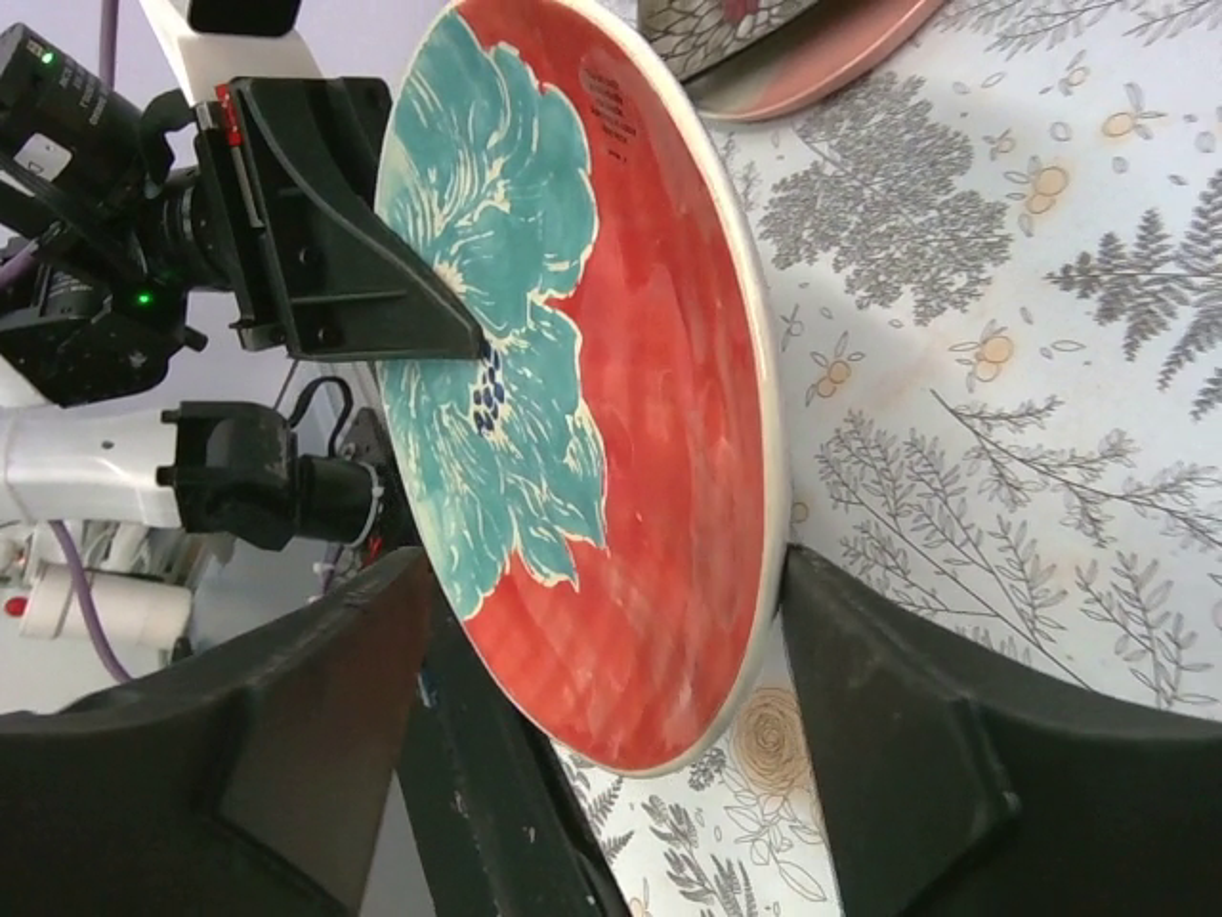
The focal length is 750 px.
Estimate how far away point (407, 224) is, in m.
0.260
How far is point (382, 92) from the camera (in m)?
0.287
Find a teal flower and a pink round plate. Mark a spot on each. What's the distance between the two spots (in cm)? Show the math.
Teal flower: at (485, 190), depth ≈ 22.5 cm
Pink round plate: at (596, 472), depth ≈ 21.9 cm
Difference across the image ≈ 9.1 cm
Depth difference = 22.5 − 21.9 = 0.6 cm
Total distance = √(difference across the image² + depth difference²) = √(9.1² + 0.6²) = 9.1 cm
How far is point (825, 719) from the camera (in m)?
0.118
